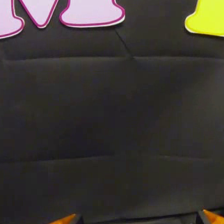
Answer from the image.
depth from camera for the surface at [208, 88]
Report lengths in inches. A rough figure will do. Close to 23 in.
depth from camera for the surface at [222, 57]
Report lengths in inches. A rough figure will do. Close to 22 in.
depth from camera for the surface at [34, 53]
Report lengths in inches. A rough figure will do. Close to 21 in.
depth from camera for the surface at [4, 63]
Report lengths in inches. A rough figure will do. Close to 21 in.
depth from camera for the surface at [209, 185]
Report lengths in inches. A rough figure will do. Close to 31 in.
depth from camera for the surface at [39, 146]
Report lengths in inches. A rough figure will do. Close to 26 in.
